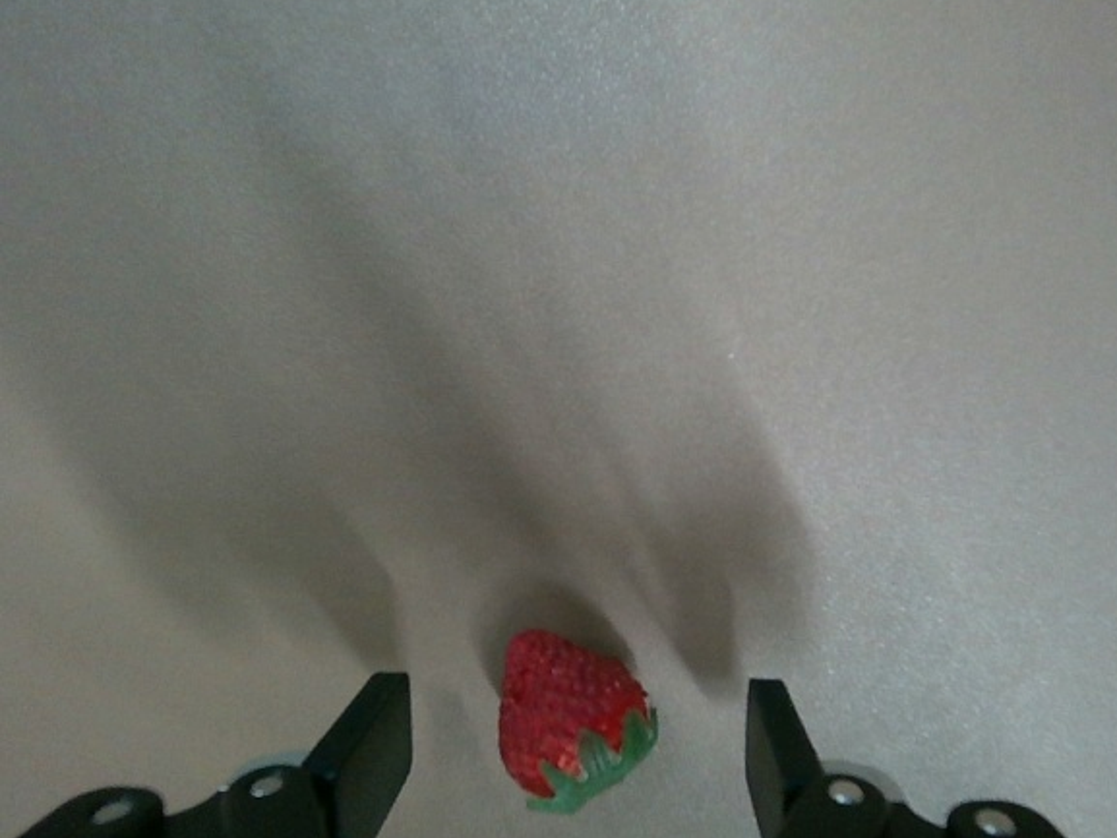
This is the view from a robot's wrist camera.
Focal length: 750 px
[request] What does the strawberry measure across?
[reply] about 1.2 in
